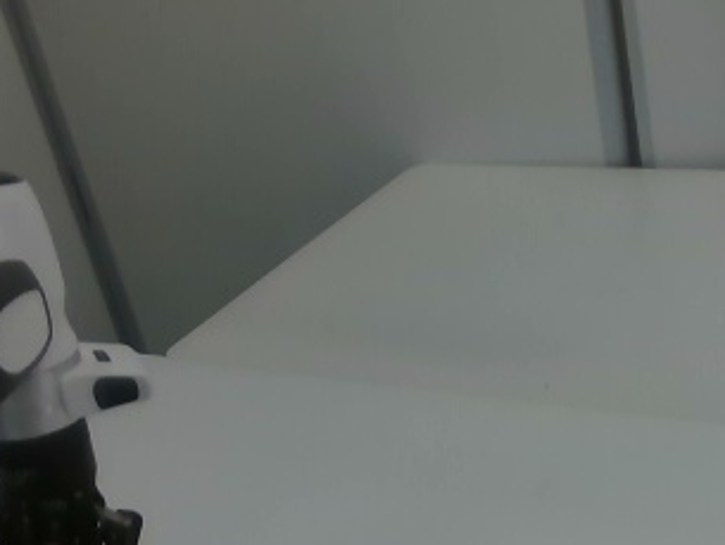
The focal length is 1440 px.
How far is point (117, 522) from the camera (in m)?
1.08
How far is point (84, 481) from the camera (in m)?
1.07
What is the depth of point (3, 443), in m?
1.05
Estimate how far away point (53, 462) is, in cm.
104.6
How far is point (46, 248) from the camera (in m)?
0.99
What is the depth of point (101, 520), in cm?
108.5
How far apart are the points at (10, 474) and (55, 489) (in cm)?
3.3
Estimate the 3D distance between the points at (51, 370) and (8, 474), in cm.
9.1
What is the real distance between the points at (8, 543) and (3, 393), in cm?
22.5
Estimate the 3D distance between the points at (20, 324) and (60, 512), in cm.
19.8
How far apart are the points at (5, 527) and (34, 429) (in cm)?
13.7
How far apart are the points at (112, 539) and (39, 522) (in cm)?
6.5
